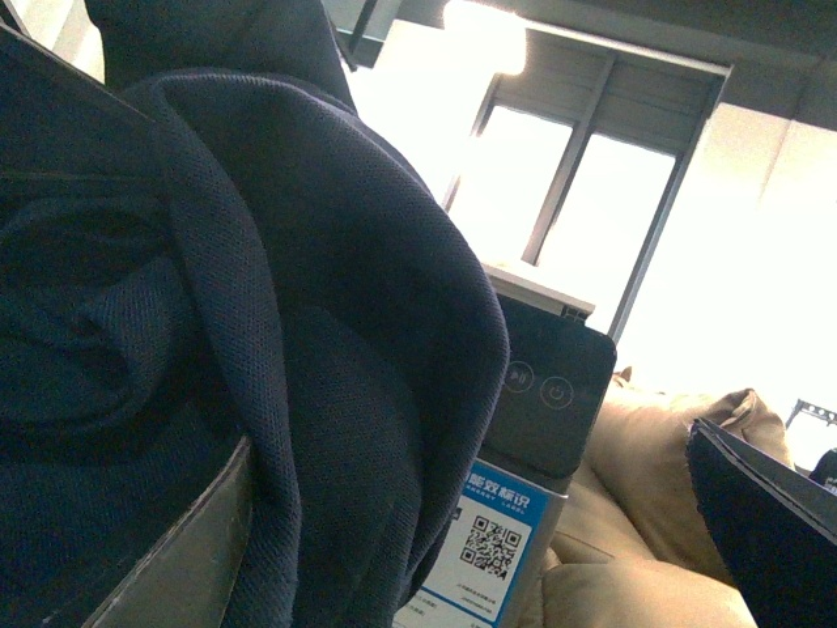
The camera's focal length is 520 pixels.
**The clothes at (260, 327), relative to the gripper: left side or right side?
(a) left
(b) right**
a

